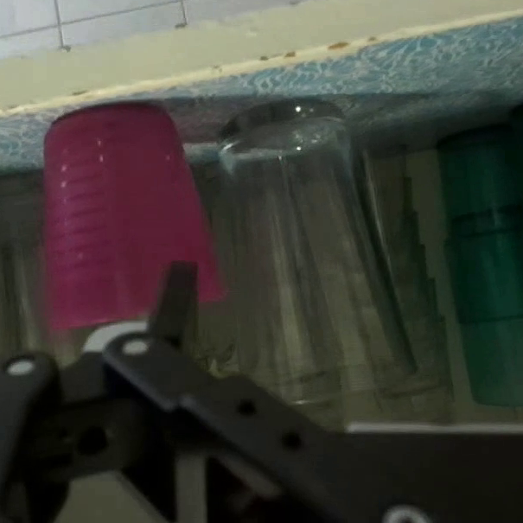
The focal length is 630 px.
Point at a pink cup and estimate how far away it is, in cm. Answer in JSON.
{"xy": [118, 221], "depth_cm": 24.4}
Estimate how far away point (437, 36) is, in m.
0.245
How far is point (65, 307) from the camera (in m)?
0.238
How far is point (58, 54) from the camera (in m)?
0.242
